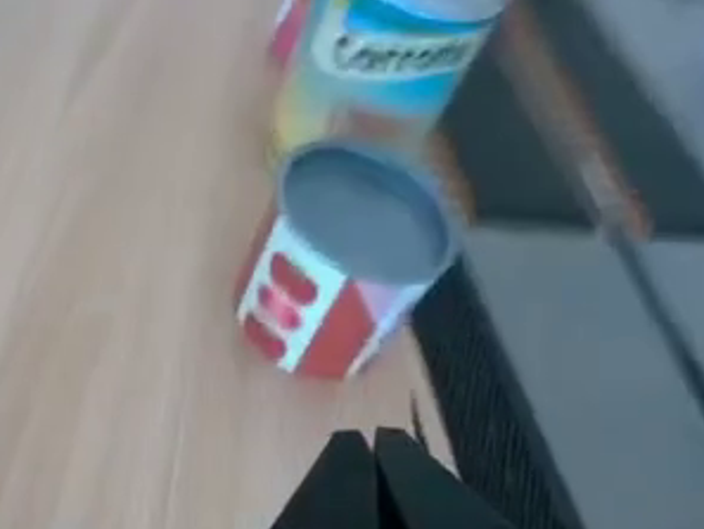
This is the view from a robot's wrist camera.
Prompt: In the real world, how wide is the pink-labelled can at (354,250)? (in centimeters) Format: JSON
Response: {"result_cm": 5.6}

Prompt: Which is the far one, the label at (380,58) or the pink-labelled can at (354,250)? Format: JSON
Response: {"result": "label"}

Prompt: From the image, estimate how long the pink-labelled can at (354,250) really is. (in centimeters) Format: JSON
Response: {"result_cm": 7.9}

